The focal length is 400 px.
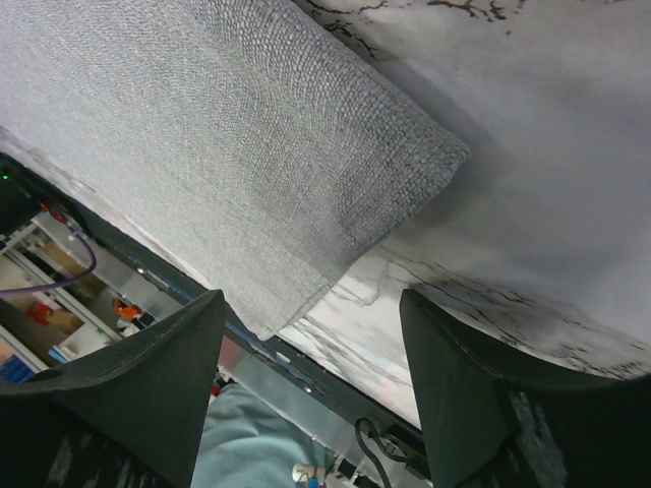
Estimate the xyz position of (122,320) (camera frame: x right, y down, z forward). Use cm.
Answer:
(-113.8, 41.3, 219.3)

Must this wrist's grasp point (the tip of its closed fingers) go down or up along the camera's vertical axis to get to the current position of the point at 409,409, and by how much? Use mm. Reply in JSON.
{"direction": "down", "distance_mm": 89}

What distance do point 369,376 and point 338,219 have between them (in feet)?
0.55

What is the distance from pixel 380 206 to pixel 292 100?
0.04 metres

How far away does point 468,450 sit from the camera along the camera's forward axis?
7.8 cm

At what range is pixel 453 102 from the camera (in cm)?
8.0

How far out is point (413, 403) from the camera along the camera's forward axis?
0.25 meters

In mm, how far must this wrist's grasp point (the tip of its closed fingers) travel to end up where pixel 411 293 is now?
37

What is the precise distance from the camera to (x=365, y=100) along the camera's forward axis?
0.08m

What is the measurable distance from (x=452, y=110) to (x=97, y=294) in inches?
106.72

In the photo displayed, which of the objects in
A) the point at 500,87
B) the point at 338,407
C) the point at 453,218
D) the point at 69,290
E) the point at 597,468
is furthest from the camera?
the point at 69,290

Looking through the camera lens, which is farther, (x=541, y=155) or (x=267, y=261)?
(x=267, y=261)

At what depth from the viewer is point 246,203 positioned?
0.16 metres

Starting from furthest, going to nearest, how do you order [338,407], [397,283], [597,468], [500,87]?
[338,407]
[397,283]
[500,87]
[597,468]

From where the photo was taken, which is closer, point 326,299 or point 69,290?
point 326,299

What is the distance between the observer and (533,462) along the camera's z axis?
0.06 meters

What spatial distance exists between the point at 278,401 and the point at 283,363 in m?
0.32

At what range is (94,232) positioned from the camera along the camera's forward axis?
486mm

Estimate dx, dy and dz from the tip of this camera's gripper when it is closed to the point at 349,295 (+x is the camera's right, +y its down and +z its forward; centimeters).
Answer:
(1.6, 0.3, 3.2)

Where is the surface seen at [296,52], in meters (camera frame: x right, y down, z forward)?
(-0.007, -0.043, 0.089)

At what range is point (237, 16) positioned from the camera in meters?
0.09

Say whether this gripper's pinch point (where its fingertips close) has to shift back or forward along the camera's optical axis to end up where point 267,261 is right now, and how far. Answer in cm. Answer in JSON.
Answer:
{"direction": "forward", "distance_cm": 5.3}

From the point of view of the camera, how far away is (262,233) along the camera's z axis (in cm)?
17.8

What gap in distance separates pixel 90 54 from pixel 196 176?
60 millimetres

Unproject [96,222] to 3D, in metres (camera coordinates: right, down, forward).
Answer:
(-0.254, -0.026, 0.432)

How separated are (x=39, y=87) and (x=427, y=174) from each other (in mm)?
234

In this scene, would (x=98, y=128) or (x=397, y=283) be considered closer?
(x=397, y=283)
